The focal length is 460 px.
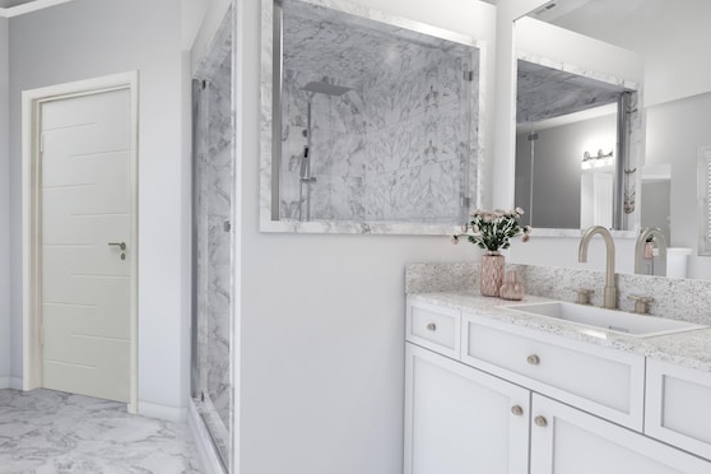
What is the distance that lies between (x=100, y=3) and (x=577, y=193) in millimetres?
3062

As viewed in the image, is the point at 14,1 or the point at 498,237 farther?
the point at 14,1

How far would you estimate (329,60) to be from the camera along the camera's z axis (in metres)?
3.03

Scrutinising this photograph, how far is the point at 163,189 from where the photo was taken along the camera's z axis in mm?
2773

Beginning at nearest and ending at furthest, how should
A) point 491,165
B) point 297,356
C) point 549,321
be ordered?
point 549,321, point 297,356, point 491,165

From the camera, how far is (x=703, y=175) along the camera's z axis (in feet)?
4.87

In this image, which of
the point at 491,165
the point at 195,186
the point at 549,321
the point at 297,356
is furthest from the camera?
the point at 195,186

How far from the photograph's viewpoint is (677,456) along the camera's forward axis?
3.43 feet

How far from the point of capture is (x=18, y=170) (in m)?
3.14

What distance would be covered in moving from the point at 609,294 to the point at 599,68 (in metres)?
0.89

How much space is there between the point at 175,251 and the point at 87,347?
3.31 ft

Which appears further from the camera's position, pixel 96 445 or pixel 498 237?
pixel 96 445

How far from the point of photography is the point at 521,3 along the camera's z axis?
2.13 metres

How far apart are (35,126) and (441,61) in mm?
2795

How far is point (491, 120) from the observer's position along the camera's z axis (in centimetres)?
225

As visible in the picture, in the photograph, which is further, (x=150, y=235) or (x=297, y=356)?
(x=150, y=235)

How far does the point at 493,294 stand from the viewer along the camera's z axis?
1.95 m

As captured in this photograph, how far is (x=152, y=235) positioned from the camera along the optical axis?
2804 mm

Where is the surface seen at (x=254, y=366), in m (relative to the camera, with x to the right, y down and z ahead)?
(-0.38, 0.48, 1.69)

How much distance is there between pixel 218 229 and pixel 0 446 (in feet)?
5.19

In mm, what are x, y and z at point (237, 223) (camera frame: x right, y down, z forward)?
(-438, -49, 1675)

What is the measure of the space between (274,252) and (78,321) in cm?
214

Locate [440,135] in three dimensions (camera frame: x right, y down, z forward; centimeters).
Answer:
(51, -62, 279)
